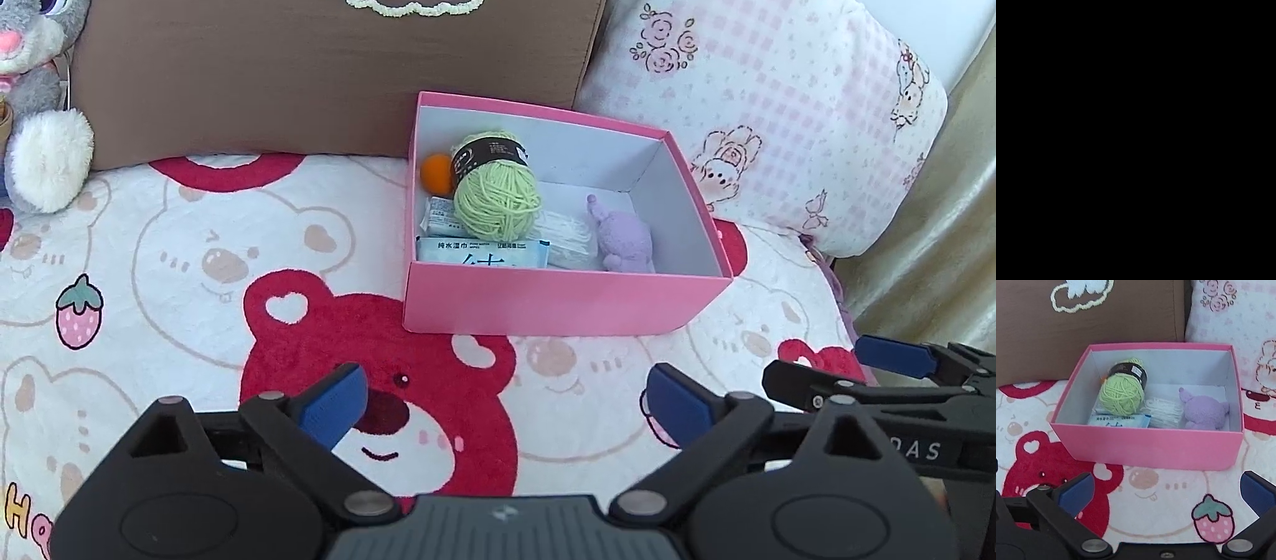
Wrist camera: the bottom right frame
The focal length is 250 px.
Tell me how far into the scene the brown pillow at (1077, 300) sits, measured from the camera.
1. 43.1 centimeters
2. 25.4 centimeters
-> 1.
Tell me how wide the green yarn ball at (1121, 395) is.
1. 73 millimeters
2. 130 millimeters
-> 1.
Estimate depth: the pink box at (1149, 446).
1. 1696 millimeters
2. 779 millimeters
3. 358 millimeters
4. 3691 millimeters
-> 3.
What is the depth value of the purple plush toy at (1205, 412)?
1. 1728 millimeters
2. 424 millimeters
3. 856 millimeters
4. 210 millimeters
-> 2.
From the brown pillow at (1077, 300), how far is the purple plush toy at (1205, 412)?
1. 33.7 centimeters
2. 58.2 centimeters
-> 1.
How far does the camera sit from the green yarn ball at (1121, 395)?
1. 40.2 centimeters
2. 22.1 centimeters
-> 1.
